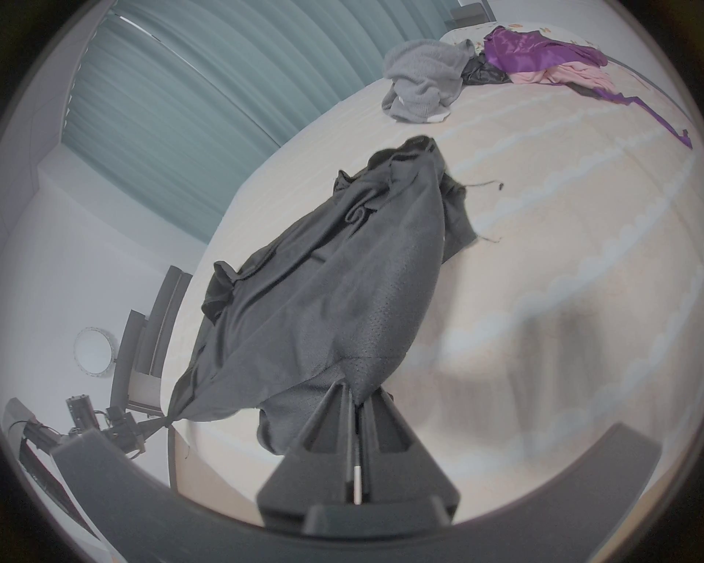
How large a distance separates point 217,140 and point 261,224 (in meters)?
1.478

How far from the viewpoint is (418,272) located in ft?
0.336

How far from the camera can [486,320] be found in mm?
103

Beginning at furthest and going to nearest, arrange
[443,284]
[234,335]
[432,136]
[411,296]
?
[234,335] → [432,136] → [443,284] → [411,296]

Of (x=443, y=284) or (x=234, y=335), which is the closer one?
(x=443, y=284)

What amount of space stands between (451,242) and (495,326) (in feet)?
0.233

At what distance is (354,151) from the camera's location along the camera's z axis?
0.313m

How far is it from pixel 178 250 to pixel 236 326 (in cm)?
240.3

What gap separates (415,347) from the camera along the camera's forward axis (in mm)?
122

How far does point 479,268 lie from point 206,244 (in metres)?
2.809

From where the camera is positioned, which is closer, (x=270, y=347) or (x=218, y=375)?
(x=270, y=347)

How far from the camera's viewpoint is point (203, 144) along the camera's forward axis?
108.3 cm

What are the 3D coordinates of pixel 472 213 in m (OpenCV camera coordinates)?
(0.101, -0.057, 0.137)

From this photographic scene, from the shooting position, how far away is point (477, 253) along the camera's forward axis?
12.3 cm

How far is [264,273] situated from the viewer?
0.922 ft

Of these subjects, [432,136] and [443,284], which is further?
[432,136]

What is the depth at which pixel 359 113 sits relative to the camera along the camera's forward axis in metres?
0.448

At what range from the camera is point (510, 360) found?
0.282ft

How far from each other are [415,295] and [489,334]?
56 millimetres

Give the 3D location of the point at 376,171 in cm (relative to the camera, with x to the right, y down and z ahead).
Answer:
(2.9, -12.6, 19.8)

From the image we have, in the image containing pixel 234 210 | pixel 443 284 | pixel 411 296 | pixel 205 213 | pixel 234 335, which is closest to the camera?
pixel 411 296

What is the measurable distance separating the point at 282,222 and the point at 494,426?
392mm

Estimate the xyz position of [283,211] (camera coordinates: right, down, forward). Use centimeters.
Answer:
(-14.0, -14.6, 36.5)
